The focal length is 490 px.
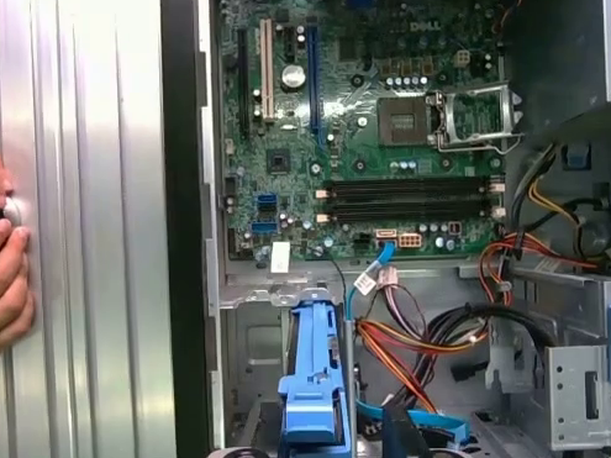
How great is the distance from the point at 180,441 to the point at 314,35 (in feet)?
1.110

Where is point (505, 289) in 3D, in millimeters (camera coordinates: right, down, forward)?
(162, 49, 394)

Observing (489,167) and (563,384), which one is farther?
(489,167)

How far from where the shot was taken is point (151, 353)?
451mm

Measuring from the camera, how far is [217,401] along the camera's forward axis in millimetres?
281

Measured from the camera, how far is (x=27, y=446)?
0.451m

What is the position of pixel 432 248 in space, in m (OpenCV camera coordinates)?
(0.112, 0.017, 0.428)

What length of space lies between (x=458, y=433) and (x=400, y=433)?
0.158m

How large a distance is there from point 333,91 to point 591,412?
1.014 ft

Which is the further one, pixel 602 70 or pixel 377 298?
pixel 377 298

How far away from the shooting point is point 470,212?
0.422 m

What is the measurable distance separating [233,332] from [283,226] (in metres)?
0.110

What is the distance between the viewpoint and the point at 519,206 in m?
0.418

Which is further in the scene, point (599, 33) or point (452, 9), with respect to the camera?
point (452, 9)

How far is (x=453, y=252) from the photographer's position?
429 mm

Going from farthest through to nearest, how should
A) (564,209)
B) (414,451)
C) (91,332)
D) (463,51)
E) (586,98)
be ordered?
(91,332) > (463,51) > (564,209) > (586,98) > (414,451)

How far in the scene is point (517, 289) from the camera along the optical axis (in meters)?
0.399

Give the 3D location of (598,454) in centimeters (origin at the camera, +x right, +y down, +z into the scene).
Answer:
(17.8, 13.7, 29.0)

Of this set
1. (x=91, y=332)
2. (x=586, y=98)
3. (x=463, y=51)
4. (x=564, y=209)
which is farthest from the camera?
(x=91, y=332)

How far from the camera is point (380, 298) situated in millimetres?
437

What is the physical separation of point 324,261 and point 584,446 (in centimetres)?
23.5

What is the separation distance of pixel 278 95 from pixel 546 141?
230 millimetres

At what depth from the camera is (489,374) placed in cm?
38.3
